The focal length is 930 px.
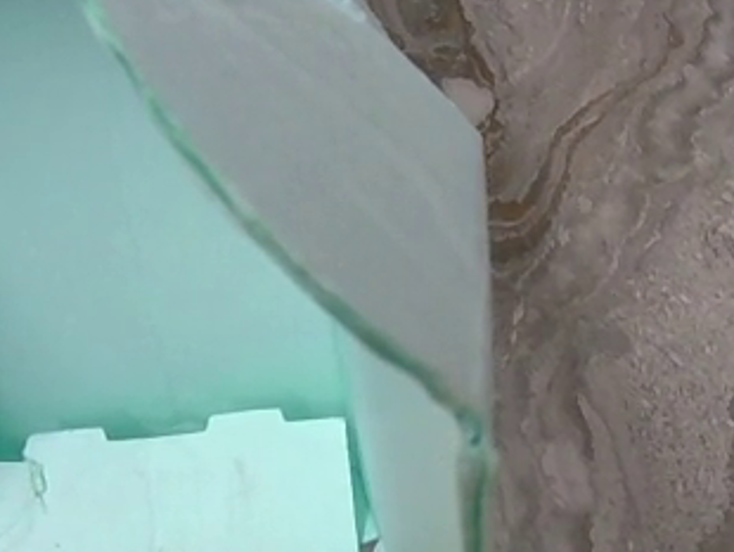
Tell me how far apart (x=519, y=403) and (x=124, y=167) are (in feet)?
0.490

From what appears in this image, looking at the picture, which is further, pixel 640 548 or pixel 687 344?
pixel 687 344

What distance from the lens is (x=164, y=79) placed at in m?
0.070

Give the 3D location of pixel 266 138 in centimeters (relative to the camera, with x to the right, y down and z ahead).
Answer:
(-0.7, -1.0, 7.1)

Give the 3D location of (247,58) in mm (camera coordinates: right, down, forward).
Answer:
(-9, -17, 77)

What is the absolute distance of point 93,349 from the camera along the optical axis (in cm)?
23.6

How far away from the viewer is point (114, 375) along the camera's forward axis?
0.790 feet

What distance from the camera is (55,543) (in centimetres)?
23.6

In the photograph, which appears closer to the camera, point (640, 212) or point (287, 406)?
point (287, 406)

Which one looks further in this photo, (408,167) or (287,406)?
(287,406)

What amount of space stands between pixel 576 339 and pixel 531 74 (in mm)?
99

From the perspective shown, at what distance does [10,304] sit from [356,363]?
83 mm

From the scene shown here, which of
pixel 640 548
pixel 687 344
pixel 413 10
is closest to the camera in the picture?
pixel 640 548

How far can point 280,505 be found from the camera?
0.240m

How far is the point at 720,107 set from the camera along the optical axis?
349 millimetres

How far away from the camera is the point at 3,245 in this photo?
0.215 metres

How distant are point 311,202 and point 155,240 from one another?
0.159m

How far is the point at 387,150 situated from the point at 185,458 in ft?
0.598

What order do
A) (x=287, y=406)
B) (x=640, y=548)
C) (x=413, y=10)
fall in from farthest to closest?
(x=413, y=10) → (x=640, y=548) → (x=287, y=406)

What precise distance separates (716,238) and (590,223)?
4.9cm

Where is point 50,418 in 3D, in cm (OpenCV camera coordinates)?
(-8.1, 3.7, 24.4)

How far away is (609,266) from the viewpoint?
320 millimetres

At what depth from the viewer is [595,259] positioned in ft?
1.049
